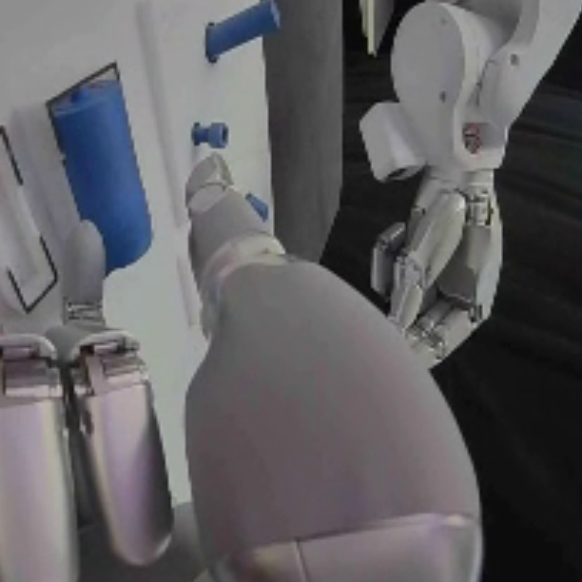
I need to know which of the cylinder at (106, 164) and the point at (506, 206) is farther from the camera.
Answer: The point at (506, 206).
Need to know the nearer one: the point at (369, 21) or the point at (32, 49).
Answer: The point at (32, 49).
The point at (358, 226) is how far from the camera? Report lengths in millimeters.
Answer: 1297 millimeters.
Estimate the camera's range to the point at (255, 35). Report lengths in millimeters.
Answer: 208 millimeters.
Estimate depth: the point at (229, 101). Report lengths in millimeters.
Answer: 262 millimeters.
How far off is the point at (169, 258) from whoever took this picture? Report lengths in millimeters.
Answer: 230 millimeters.
